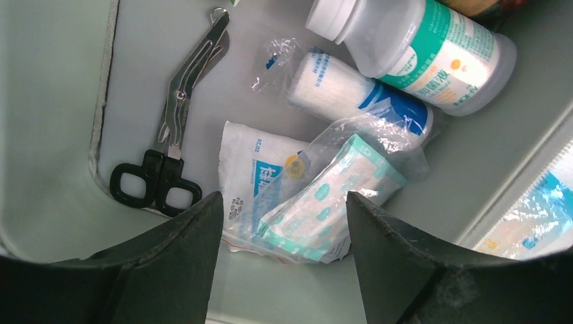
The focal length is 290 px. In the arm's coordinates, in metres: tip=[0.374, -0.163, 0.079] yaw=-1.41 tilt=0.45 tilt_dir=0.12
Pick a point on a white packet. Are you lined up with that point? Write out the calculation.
White packet: pixel (257, 153)
Going straight down, the gripper lands at: (284, 165)
Error right in the image ~ -0.016 m
Error up in the image ~ 0.009 m
Image right, in the arm's axes = (cos(yaw), sin(yaw)) = (cos(-1.41), sin(-1.41)) = (0.160, -0.987)
Image up, in the arm's axes = (-sin(yaw), cos(yaw)) = (0.987, 0.160)
Move = error right * image right + error up * image up = -0.016 * (0.160, -0.987) + 0.009 * (0.987, 0.160) = (0.006, 0.017) m
Target = tip + move = (0.374, -0.163) + (0.006, 0.017) = (0.380, -0.146) m
Length of the move = sqrt(0.006**2 + 0.017**2) = 0.018 m
Lined up (within 0.02 m)? 0.018 < 0.02, so yes
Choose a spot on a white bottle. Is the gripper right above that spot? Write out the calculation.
White bottle: pixel (418, 46)
Going straight down, the gripper lands at: (284, 165)
Error right in the image ~ 0.063 m
Error up in the image ~ 0.072 m
Image right, in the arm's axes = (cos(yaw), sin(yaw)) = (cos(-1.41), sin(-1.41)) = (0.160, -0.987)
Image up, in the arm's axes = (-sin(yaw), cos(yaw)) = (0.987, 0.160)
Move = error right * image right + error up * image up = 0.063 * (0.160, -0.987) + 0.072 * (0.987, 0.160) = (0.081, -0.051) m
Target = tip + move = (0.374, -0.163) + (0.081, -0.051) = (0.455, -0.214) m
Length of the move = sqrt(0.081**2 + (-0.051)**2) = 0.096 m
Lined up (within 0.02 m)? 0.096 >= 0.02, so no
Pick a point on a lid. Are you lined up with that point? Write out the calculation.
Lid: pixel (325, 28)
Going straight down, the gripper lands at: (284, 165)
Error right in the image ~ 0.021 m
Error up in the image ~ 0.080 m
Image right, in the arm's axes = (cos(yaw), sin(yaw)) = (cos(-1.41), sin(-1.41)) = (0.160, -0.987)
Image up, in the arm's axes = (-sin(yaw), cos(yaw)) = (0.987, 0.160)
Move = error right * image right + error up * image up = 0.021 * (0.160, -0.987) + 0.080 * (0.987, 0.160) = (0.082, -0.008) m
Target = tip + move = (0.374, -0.163) + (0.082, -0.008) = (0.456, -0.171) m
Length of the move = sqrt(0.082**2 + (-0.008)**2) = 0.082 m
Lined up (within 0.02 m)? 0.082 >= 0.02, so no
